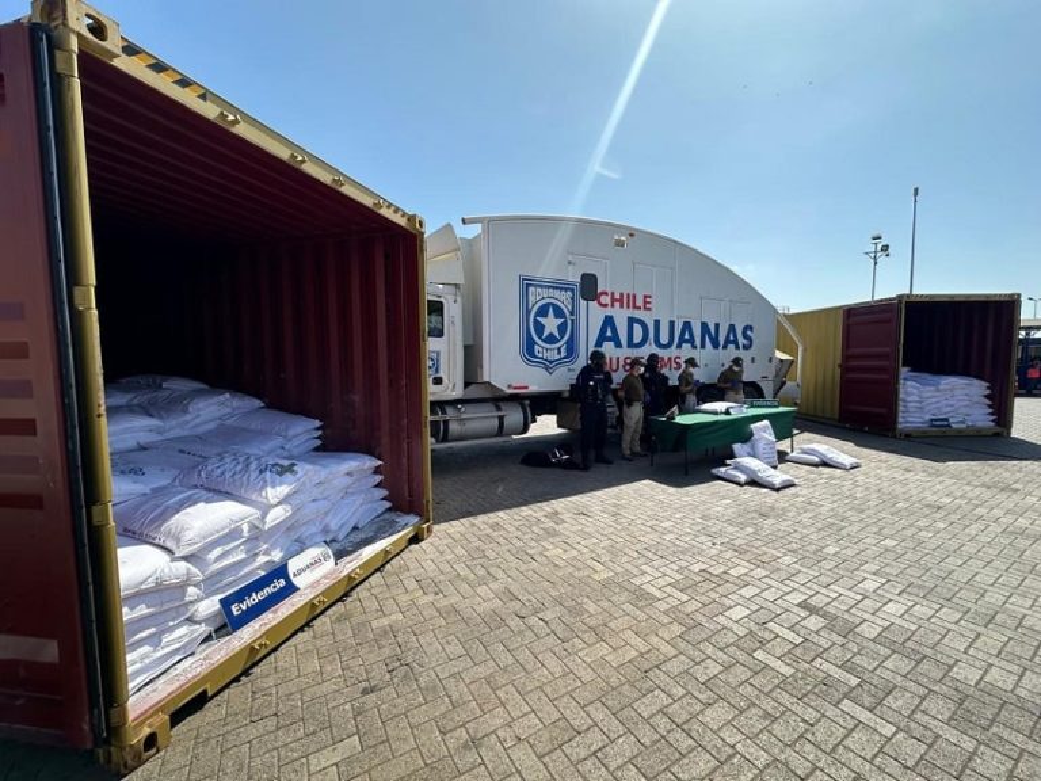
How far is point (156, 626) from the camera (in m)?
2.24
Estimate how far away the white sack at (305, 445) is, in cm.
410.2
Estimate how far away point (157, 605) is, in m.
2.22
